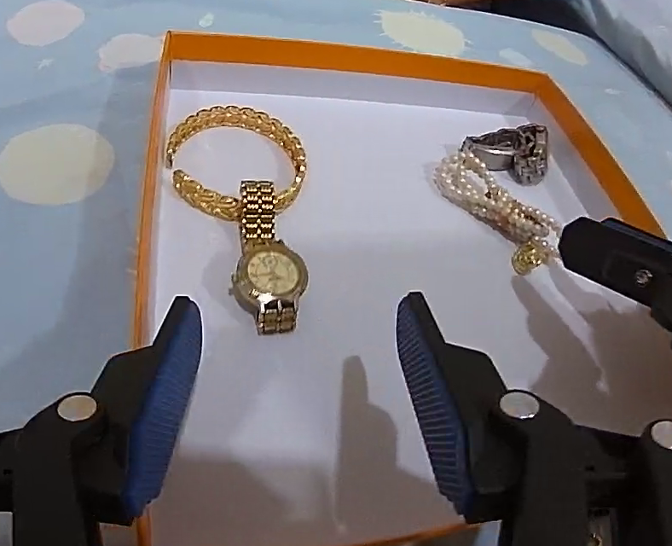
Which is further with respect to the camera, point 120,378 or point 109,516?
point 120,378

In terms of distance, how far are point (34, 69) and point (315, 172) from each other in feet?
0.489

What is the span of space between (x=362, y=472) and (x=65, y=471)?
9.9 cm

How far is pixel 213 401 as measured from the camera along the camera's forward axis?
0.150 meters

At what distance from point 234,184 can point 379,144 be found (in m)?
0.075

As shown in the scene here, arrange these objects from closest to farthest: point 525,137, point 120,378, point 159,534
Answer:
point 120,378, point 159,534, point 525,137

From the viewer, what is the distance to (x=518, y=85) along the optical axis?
0.266 metres

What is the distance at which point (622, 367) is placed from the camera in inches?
7.54

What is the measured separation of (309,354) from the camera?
0.549ft

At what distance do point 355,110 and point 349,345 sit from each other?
12.7 centimetres

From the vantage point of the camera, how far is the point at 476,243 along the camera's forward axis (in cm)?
21.4

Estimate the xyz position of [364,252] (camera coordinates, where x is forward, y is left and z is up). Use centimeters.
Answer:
(19.8, -1.1, 0.8)

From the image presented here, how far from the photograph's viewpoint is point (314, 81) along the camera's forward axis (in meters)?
0.240

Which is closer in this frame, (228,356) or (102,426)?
(102,426)

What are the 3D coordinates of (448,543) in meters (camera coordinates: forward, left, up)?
(0.140, -0.034, -0.082)

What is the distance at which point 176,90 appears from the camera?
22.4cm

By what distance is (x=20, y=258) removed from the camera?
0.517ft

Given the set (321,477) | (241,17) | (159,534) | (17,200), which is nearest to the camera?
(159,534)

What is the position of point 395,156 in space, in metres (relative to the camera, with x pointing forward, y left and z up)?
(0.236, -0.028, 0.053)

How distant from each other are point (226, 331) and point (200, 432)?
1.37 inches

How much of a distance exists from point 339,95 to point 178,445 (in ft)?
0.595

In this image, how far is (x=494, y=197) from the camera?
22.2 cm

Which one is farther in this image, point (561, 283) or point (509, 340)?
point (561, 283)
